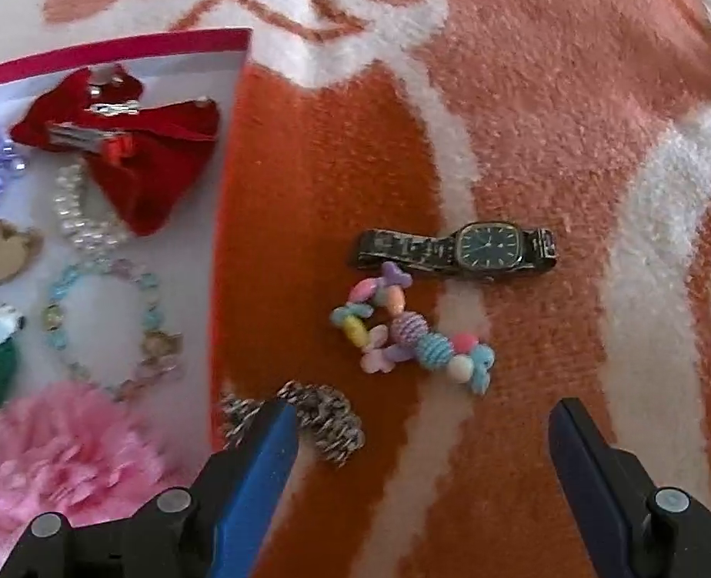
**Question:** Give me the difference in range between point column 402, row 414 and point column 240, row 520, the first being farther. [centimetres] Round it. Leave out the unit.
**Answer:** 10

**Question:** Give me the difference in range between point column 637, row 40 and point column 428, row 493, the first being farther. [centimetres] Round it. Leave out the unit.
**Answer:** 10

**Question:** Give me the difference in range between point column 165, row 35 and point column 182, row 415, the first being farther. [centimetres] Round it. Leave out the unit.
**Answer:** 6

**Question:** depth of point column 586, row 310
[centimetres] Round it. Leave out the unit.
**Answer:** 17

